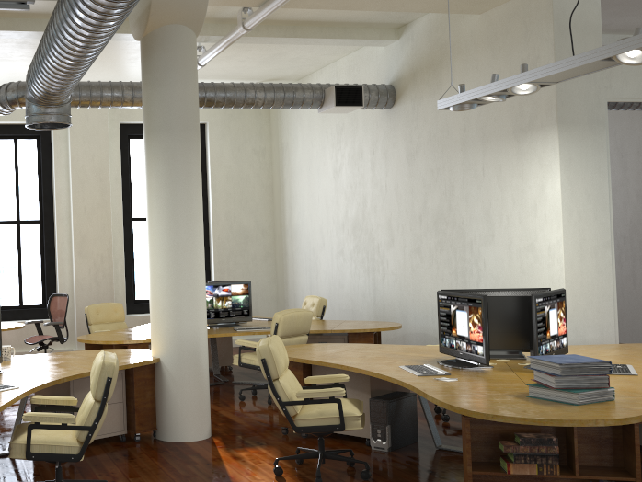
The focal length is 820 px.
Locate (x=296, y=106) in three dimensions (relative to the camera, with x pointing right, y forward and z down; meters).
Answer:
(-0.32, 10.54, -1.70)

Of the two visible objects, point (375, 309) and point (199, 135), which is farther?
point (375, 309)

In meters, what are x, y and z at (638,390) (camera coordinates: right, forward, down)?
(1.86, 5.53, 0.91)

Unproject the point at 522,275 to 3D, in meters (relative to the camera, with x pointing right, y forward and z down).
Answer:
(1.98, 9.03, 0.35)

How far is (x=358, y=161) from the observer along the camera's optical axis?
39.3 feet

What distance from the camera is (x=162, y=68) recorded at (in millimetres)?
7155

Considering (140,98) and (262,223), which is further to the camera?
(262,223)

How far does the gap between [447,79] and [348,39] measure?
55.6 inches

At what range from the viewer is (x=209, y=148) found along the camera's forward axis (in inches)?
561

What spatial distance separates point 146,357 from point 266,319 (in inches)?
149

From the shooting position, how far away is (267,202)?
14687 mm

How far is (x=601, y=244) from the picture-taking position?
28.6ft

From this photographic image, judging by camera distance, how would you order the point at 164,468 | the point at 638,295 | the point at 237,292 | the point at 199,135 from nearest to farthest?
the point at 164,468
the point at 199,135
the point at 237,292
the point at 638,295

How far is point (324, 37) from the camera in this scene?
10501 millimetres

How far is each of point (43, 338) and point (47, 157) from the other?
3.66m

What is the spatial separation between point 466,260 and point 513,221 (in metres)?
0.90

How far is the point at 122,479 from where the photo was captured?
589cm

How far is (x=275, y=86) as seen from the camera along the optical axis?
1037 cm

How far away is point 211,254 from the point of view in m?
14.3

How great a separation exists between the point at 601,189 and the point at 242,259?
703 cm

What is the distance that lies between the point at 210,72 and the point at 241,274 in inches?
147

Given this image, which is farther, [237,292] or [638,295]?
[638,295]

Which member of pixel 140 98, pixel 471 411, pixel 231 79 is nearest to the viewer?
pixel 471 411
